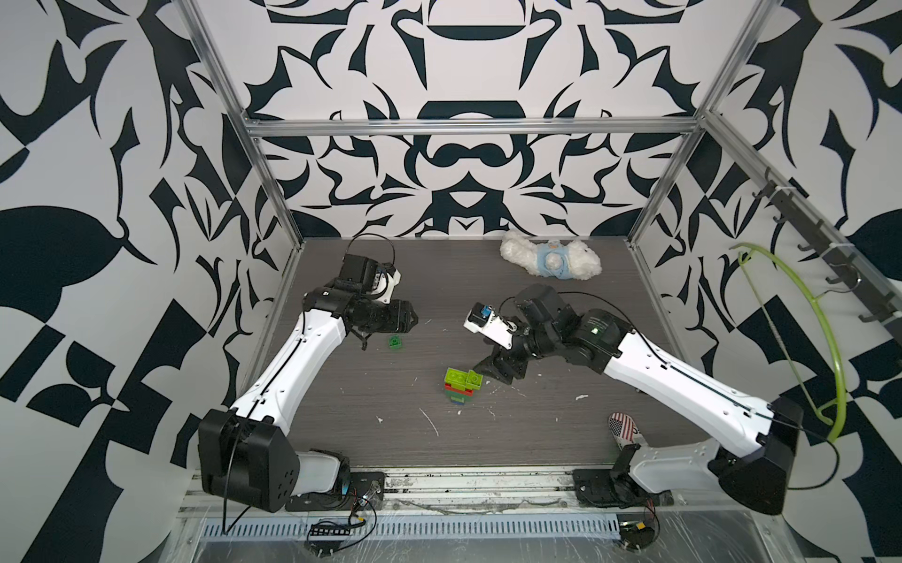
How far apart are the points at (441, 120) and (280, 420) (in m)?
0.822
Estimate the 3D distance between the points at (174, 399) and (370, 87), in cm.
81.4
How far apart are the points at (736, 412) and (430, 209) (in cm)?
95.0
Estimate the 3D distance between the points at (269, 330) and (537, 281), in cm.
82.4
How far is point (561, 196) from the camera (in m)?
1.156
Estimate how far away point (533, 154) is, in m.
1.038
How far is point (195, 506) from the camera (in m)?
0.736
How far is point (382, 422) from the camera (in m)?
0.850
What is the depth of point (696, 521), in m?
0.721
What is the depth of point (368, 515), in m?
0.719
